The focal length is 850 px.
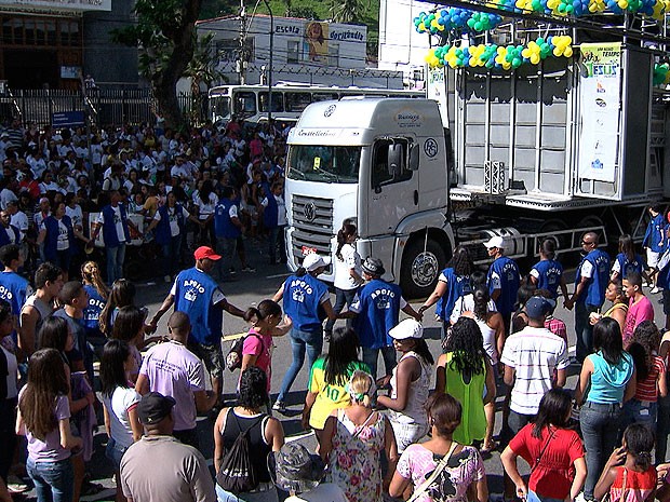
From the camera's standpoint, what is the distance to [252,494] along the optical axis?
15.2 feet

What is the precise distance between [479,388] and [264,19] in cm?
5394

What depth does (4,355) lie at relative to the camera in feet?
19.7

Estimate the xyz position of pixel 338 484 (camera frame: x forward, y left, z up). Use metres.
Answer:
(5.16, -0.02, -1.41)

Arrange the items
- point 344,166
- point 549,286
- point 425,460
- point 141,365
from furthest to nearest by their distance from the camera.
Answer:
point 344,166
point 549,286
point 141,365
point 425,460

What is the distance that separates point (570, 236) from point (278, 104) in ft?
69.3

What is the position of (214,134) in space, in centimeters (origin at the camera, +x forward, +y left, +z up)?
(2530, 357, 346)

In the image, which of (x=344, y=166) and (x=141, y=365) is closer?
(x=141, y=365)

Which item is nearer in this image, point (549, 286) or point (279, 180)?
point (549, 286)

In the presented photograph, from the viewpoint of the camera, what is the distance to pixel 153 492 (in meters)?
4.30

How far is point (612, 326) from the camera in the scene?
19.5ft

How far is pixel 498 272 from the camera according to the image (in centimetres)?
901

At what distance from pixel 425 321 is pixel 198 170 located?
9490 mm

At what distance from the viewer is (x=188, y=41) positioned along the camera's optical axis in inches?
956

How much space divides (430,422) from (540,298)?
2133mm

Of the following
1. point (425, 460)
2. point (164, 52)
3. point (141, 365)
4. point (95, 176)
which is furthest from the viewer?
point (164, 52)

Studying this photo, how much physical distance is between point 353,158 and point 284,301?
14.2 feet

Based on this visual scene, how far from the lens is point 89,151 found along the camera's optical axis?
1700cm

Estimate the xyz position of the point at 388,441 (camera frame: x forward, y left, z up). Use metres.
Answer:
(5.20, -0.33, -1.16)

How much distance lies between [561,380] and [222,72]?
144 feet

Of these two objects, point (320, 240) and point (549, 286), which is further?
point (320, 240)

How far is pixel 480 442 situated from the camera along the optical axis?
7.29 m

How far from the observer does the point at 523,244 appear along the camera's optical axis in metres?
14.0
